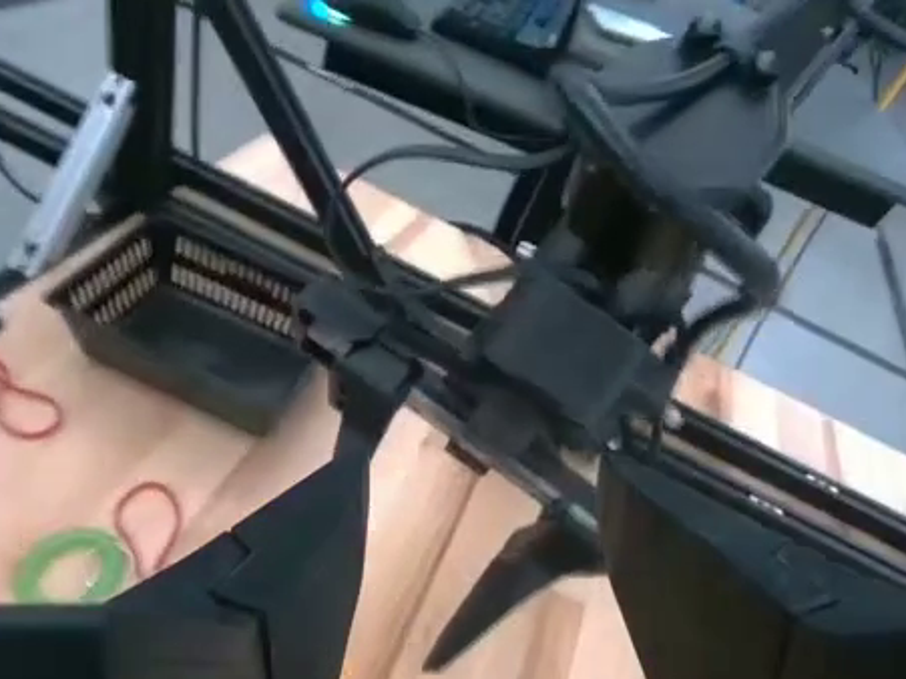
(1) What depth would a depth sensor at the camera report for the black tray? Report lengths in inches.
Solution: about 18.2 inches
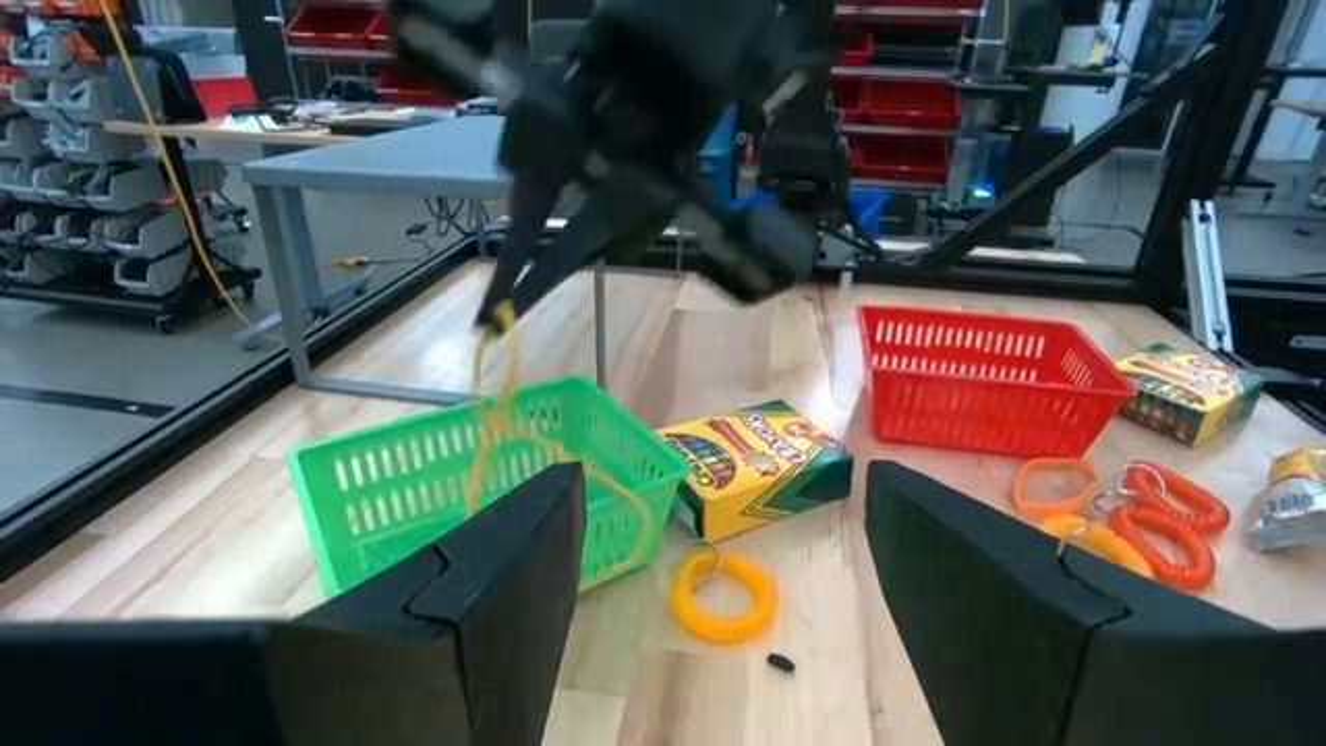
(2) What depth would a depth sensor at the camera report for the yellow crayon box @ (771, 465)? Report lengths in inches.
Solution: about 14.1 inches
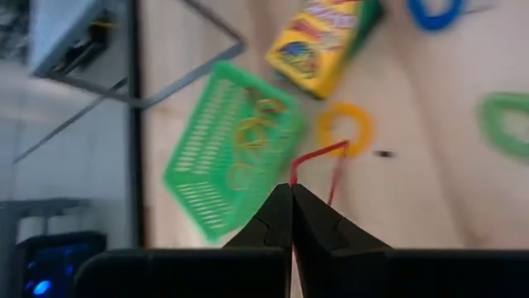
(3) What depth would a depth sensor at the camera report for the yellow crayon box? Report lengths in inches.
Solution: about 9.6 inches
